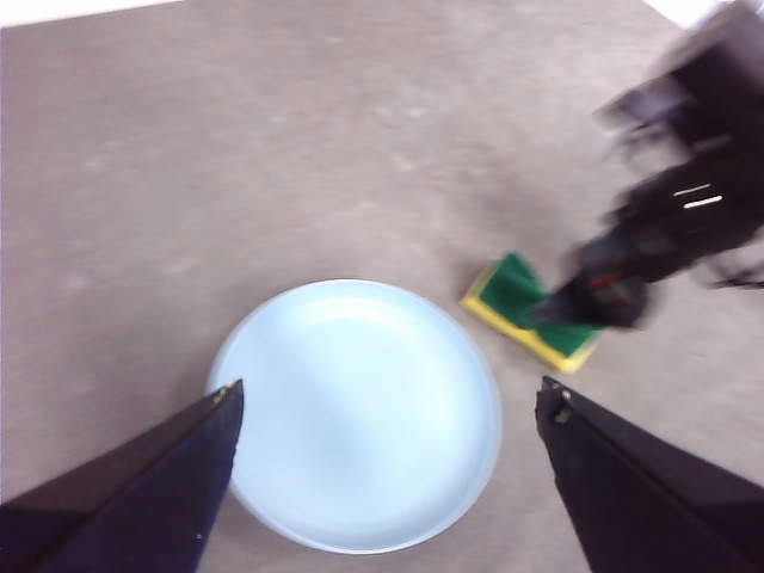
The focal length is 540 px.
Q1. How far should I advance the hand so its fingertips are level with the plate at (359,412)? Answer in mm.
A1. Roughly 229 mm.

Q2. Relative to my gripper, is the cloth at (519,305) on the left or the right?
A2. Right.

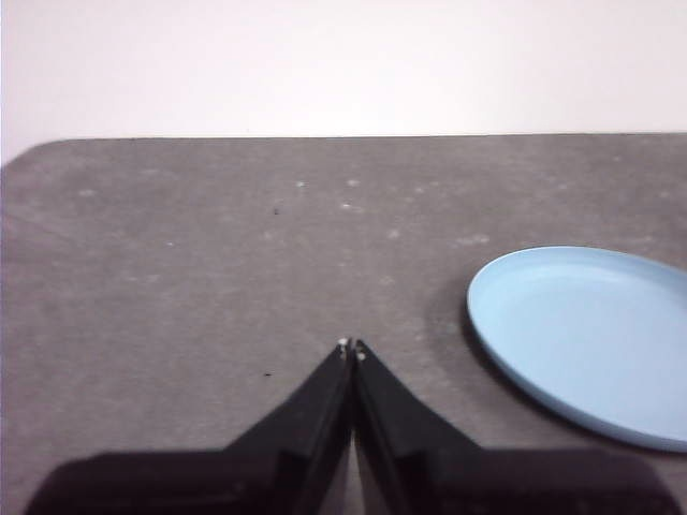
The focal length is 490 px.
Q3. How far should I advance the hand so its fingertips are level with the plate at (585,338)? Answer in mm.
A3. Roughly 187 mm.

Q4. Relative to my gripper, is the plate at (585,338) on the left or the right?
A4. Right.

